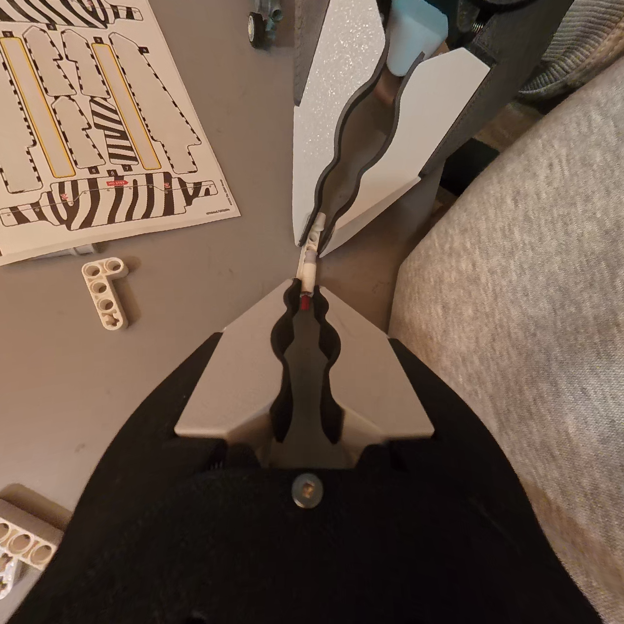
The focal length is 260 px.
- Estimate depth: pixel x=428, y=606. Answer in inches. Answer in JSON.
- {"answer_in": 1.5}
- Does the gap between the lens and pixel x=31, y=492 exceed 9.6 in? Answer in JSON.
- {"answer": false}
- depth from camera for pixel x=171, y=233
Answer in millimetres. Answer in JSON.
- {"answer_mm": 135}
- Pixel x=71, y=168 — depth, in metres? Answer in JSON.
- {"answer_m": 0.121}
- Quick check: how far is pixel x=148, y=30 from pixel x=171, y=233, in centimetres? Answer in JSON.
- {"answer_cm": 12.3}
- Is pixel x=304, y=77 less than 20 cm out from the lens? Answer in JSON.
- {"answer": true}
